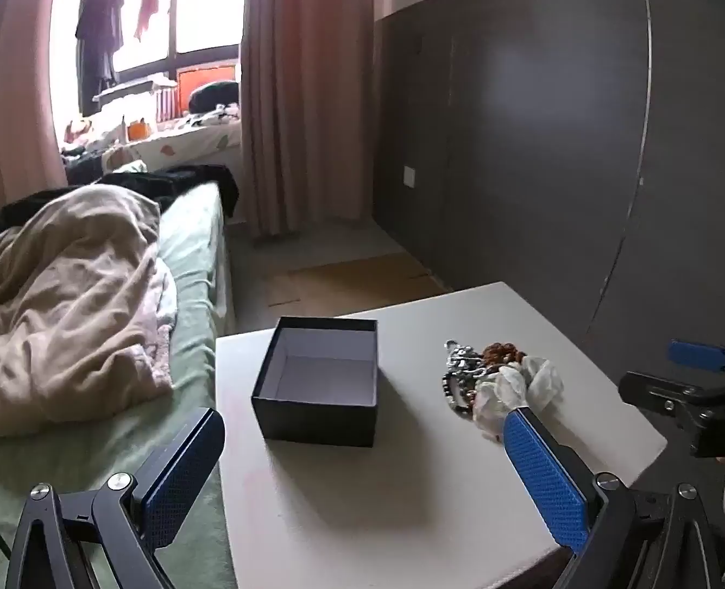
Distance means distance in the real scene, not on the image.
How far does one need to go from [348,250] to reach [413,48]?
1004 mm

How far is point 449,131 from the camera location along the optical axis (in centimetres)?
107.9

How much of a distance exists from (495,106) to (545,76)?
0.218 metres

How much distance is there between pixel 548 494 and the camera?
0.068 m

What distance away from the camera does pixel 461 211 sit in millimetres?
1135

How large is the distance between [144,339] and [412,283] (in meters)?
1.115

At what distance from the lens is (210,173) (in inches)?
44.83

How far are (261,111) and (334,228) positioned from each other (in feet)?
2.525

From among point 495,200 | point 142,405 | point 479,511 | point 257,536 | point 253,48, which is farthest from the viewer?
point 253,48

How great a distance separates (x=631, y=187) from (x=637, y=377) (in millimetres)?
627

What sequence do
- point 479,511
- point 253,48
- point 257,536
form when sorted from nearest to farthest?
point 257,536 → point 479,511 → point 253,48

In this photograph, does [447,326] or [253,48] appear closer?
[447,326]

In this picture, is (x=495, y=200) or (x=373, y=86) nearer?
(x=495, y=200)

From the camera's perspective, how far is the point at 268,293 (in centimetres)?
130.7

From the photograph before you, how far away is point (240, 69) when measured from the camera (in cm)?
116.8

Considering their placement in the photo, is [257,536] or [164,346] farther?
[164,346]

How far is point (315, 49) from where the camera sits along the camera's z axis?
1257 millimetres

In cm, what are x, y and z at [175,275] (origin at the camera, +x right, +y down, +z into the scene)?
(-34.5, -3.8, 55.0)

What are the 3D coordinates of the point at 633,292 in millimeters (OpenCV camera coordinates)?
(591, -13, 553)

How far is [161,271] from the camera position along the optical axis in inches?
20.37

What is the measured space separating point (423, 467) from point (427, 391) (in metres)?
0.092

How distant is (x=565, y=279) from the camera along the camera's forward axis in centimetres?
74.9

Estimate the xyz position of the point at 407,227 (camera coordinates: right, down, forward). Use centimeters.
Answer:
(20.9, -31.7, 154.6)
